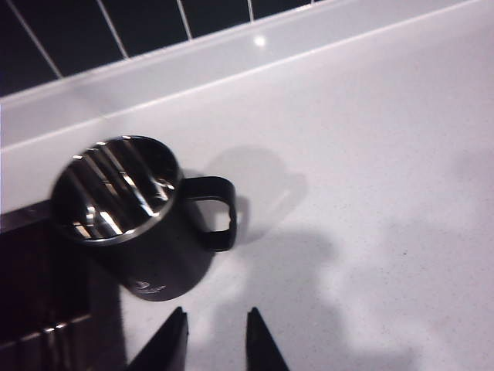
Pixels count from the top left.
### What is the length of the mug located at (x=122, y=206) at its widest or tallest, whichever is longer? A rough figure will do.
132mm

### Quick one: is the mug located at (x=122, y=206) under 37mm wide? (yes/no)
No

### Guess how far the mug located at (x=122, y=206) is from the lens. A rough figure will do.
267mm

